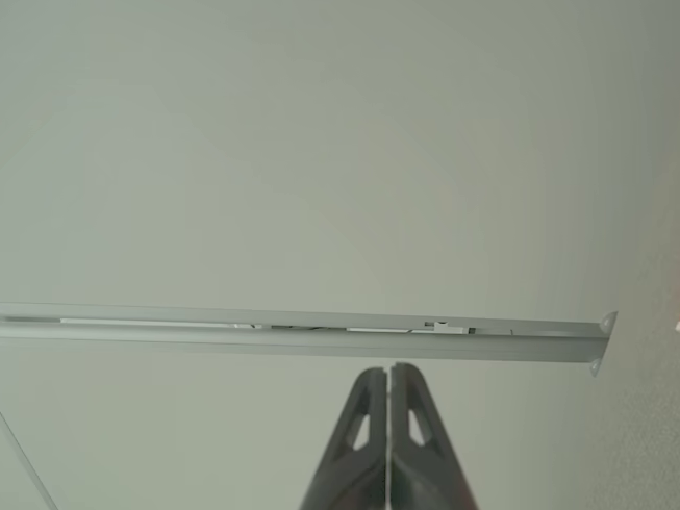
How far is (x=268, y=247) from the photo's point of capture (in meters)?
0.729

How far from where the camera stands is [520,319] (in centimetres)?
72.6

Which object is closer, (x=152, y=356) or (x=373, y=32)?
(x=373, y=32)

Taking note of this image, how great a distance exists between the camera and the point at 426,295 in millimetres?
729

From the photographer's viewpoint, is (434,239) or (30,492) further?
(30,492)

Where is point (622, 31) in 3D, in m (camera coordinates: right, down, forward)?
(0.298, -0.236, 0.553)

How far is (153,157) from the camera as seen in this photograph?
27.27 inches

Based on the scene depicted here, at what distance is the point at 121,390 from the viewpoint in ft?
2.869

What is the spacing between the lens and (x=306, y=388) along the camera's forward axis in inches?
32.45

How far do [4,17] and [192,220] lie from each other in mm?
293

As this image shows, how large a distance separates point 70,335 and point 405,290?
0.529 m

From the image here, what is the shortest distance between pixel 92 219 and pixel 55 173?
0.228 feet

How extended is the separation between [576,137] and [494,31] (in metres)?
0.153

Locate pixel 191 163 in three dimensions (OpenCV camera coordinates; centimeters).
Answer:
(-18.6, -11.2, 69.0)

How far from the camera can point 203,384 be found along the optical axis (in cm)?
84.7

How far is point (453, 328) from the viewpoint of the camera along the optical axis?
749 mm

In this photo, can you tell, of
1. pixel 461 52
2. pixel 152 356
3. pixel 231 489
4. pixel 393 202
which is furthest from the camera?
pixel 231 489

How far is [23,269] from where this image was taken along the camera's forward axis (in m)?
0.799

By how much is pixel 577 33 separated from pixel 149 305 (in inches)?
26.33

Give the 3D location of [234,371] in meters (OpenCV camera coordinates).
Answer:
(-0.170, 0.187, 0.827)

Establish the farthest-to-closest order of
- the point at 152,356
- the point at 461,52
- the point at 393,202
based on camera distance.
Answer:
the point at 152,356 → the point at 393,202 → the point at 461,52

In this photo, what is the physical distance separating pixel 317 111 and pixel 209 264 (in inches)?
10.51
